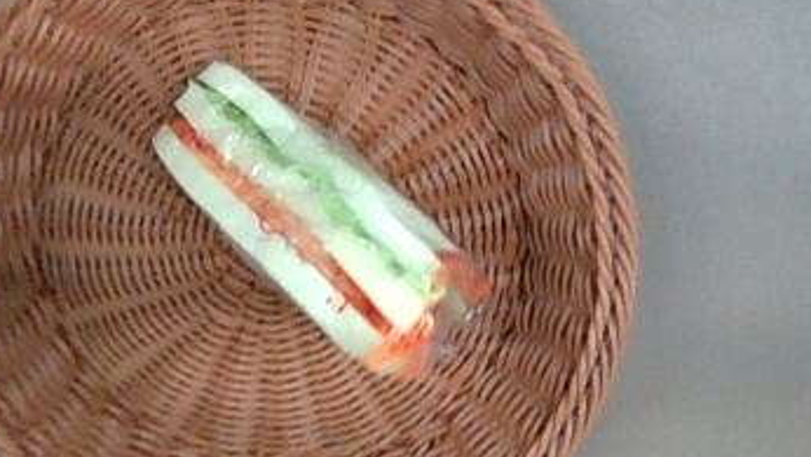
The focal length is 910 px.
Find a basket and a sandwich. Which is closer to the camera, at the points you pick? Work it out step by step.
Basket: at (26, 338), depth ≈ 41.3 cm
Sandwich: at (322, 219), depth ≈ 31.0 cm
Depths: 31.0 < 41.3
Closer to the camera: sandwich
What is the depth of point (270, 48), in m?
0.392
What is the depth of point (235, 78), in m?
0.365
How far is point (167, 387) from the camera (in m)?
0.426
